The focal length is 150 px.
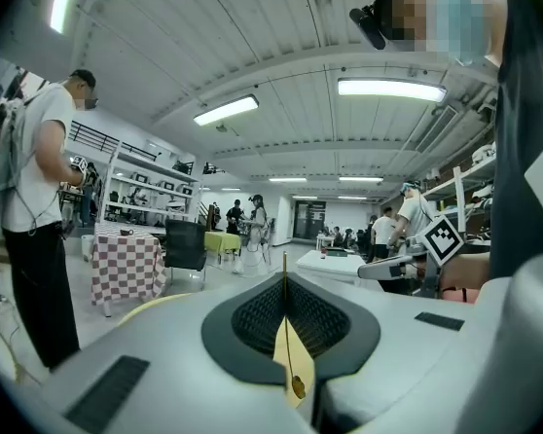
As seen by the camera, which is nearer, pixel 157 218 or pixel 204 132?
pixel 204 132

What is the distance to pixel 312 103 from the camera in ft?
6.104

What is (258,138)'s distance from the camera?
3.147m

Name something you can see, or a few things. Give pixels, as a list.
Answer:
- yellow tabletop [291,351]

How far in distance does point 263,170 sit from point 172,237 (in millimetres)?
4190

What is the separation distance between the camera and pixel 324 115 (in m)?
2.078

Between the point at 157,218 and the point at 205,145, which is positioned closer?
the point at 205,145

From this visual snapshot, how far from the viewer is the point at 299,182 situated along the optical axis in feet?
17.053

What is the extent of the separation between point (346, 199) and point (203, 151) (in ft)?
16.134

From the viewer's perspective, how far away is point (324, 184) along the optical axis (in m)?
4.823

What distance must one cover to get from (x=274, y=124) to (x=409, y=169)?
4090 mm

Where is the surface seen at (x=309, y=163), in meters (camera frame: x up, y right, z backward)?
(1.612, 1.162, -4.182)

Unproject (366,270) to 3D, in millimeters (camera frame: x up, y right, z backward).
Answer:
(-106, 179, -244)

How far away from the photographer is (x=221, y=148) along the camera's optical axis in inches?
150.36

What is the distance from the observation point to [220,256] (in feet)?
11.101

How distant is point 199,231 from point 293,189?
4.164 metres

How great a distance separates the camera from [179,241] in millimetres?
1646

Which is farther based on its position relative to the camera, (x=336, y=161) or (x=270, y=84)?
(x=336, y=161)
